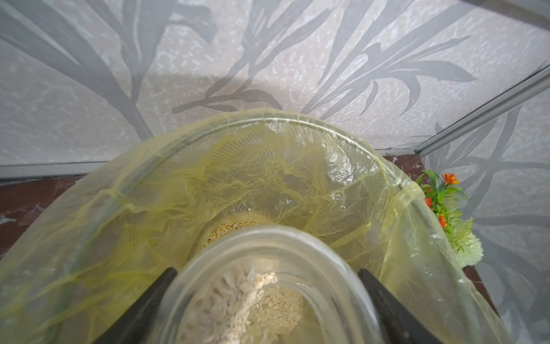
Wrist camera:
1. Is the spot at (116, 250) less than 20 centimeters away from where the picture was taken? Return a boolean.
True
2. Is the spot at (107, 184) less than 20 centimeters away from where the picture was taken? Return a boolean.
True
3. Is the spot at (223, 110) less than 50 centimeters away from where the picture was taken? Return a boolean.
True
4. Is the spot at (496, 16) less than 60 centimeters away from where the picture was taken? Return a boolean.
True
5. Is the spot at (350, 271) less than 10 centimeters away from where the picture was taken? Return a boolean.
True
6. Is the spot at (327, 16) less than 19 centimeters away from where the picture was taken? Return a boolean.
False
